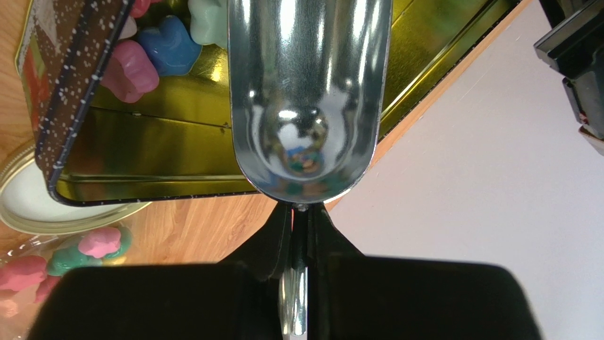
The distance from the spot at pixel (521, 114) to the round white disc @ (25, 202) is 54.2 centimeters.
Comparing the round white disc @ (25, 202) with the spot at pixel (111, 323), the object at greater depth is the round white disc @ (25, 202).
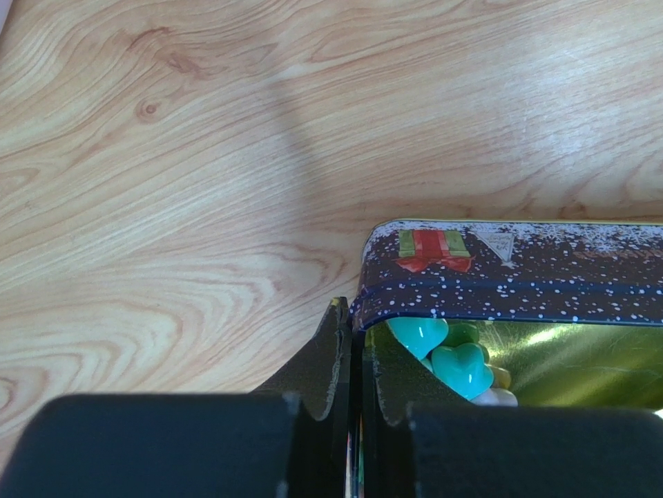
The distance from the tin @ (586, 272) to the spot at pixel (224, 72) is 11.9 centimeters.
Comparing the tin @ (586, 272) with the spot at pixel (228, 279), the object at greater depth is the spot at pixel (228, 279).
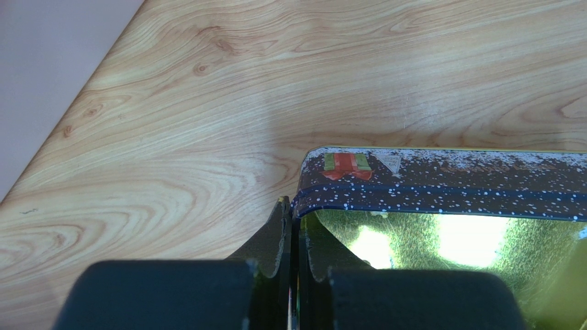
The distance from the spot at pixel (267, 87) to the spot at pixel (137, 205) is 11.6 centimeters.
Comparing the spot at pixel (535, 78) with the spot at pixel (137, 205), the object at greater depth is the spot at pixel (137, 205).
